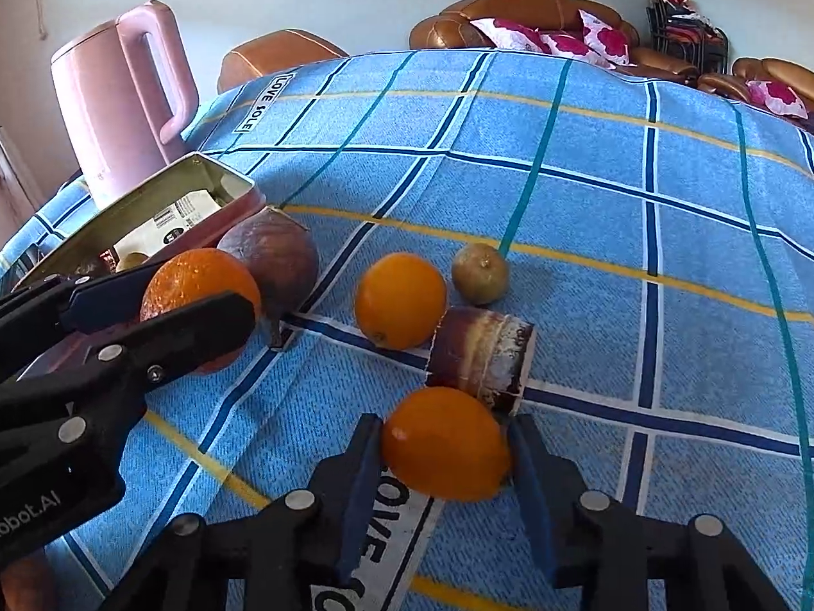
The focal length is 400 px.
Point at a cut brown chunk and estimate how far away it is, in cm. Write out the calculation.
Position in the image: (481, 351)
Edges: (432, 346), (528, 370)
Span in the image = √((528 - 432)² + (370 - 346)²) = 99 px
True span ≈ 3.1 cm
Distance from the camera = focal length · true span / span in the image = 400 · 3.1 / 99 = 12.5 cm
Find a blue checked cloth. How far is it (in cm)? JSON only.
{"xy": [632, 201], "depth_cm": 21.6}
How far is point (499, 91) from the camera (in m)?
0.28
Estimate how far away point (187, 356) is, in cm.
8.8
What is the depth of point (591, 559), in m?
0.06
